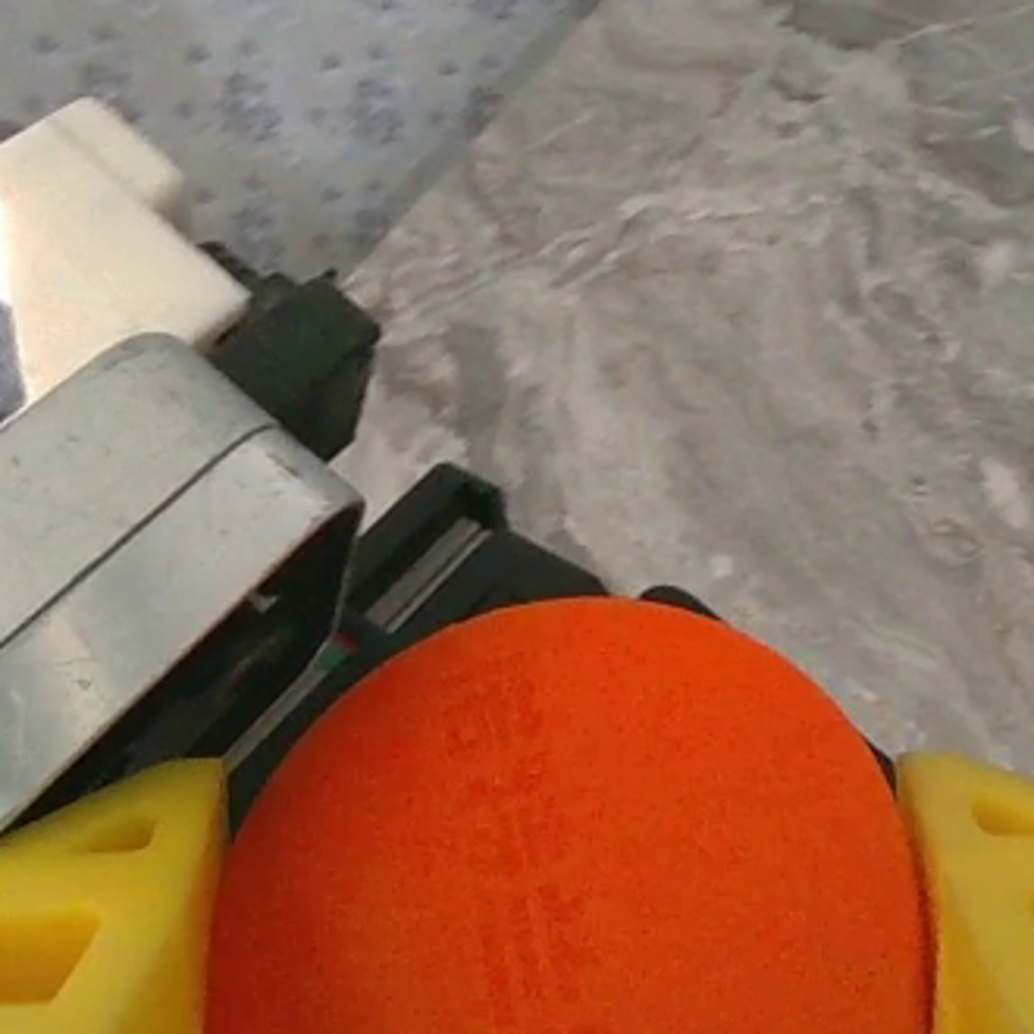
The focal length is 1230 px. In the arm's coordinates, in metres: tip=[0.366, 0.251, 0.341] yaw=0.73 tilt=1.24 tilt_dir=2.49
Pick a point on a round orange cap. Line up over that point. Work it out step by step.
Round orange cap: pixel (571, 856)
Going straight down, the gripper lands at: (560, 834)
Offset right in the picture ~ 0.009 m
Offset up in the picture ~ -0.008 m
Picture right, in the arm's axes = (cos(yaw), sin(yaw)) = (cos(0.73), sin(0.73)) = (0.745, 0.667)
Picture up, in the arm's axes = (-sin(yaw), cos(yaw)) = (-0.667, 0.745)
Move = offset right * picture right + offset up * picture up = 0.009 * (0.745, 0.667) + (-0.008) * (-0.667, 0.745) = (0.012, 0.000) m
New position = tip + move = (0.366, 0.251) + (0.012, 0.000) = (0.378, 0.251) m
Length of the move = sqrt(0.012**2 + 0.000**2) = 0.012 m
Lined up already (within 0.02 m)? 0.012 < 0.02, so yes
